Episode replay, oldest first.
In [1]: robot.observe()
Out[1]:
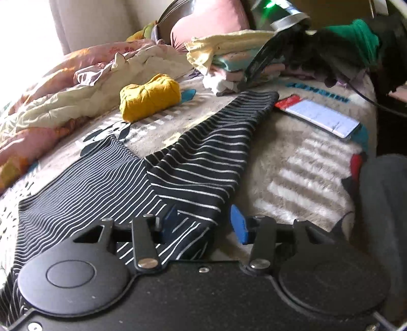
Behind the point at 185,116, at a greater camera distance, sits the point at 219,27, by 0.383 meters.
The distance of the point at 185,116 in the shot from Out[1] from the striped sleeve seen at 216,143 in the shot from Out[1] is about 0.176 meters.
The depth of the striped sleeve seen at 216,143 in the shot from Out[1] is 0.260 meters.
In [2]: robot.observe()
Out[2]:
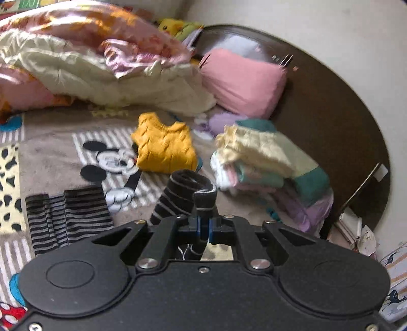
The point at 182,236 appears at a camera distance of 0.096 meters.
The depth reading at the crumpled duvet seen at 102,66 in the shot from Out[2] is 0.518 meters.
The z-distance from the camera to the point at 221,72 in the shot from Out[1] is 0.429 meters.
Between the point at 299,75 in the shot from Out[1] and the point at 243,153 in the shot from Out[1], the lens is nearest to the point at 243,153 in the shot from Out[1].
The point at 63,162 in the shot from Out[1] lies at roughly 0.408 meters from the camera.
